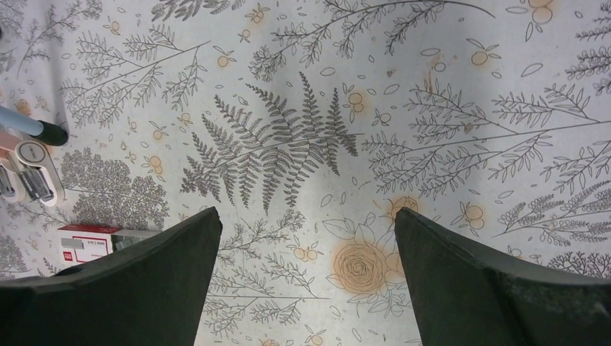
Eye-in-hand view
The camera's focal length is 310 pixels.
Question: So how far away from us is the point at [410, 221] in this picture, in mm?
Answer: Looks like 127 mm.

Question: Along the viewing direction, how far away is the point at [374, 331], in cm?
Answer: Roughly 24.2 cm from the viewpoint.

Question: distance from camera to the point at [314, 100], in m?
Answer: 0.223 m, roughly.

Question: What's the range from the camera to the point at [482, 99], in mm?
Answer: 192 mm from the camera.

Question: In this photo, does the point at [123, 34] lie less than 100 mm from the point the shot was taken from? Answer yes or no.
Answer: no

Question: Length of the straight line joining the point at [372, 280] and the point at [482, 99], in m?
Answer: About 0.146 m apart.

